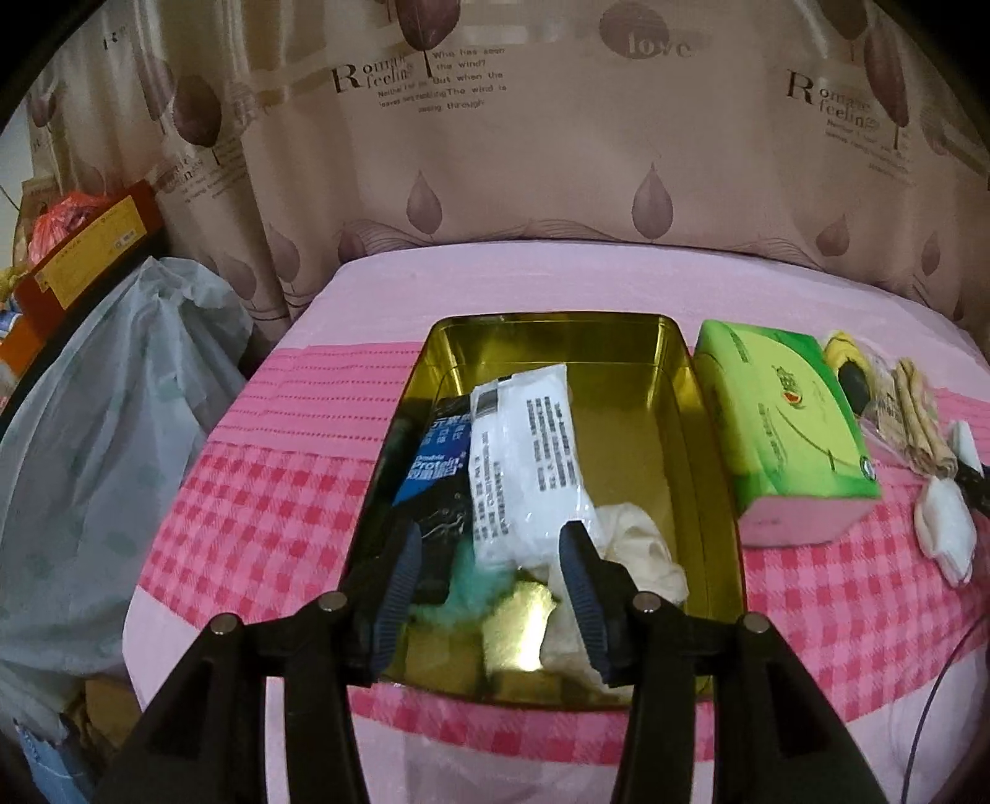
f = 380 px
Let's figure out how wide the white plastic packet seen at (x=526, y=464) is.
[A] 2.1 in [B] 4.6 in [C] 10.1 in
A
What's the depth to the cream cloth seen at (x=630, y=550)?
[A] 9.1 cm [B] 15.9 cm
B
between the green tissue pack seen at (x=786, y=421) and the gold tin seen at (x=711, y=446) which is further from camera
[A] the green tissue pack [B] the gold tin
B
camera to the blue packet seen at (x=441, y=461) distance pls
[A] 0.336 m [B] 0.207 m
B
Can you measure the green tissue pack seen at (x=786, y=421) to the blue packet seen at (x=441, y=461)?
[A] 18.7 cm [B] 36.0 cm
A
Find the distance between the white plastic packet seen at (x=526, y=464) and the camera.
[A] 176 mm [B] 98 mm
A
